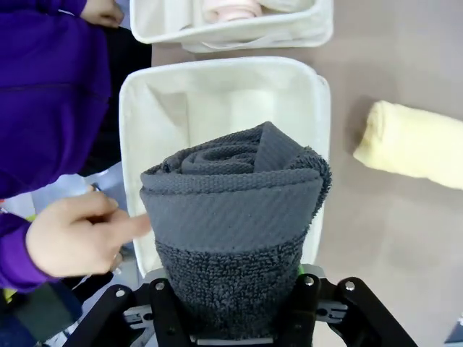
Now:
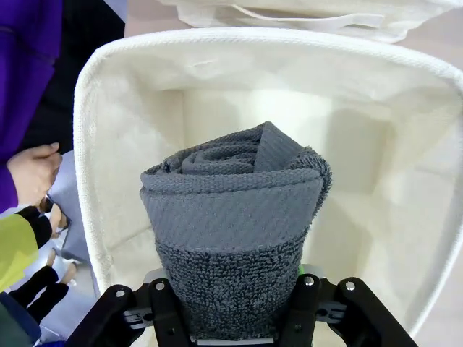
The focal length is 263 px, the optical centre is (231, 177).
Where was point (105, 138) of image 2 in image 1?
[137, 118]
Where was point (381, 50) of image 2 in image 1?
[244, 61]
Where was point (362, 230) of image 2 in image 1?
hidden
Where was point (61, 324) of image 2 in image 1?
hidden
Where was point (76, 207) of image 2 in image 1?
[124, 201]
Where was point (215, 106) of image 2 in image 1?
[207, 102]
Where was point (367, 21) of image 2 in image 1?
[283, 37]
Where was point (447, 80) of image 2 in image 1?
[290, 66]
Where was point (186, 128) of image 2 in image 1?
[190, 116]
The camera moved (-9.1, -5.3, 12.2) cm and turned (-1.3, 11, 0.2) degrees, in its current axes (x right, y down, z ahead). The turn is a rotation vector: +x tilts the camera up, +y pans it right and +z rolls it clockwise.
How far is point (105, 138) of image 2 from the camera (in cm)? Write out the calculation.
Match in image 1: (137, 118)
Lens distortion: too large to triangulate
Estimated depth ≈ 14.9 cm
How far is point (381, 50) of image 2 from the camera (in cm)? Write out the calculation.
Match in image 1: (244, 61)
Lens distortion: too large to triangulate
Estimated depth ≈ 8.7 cm
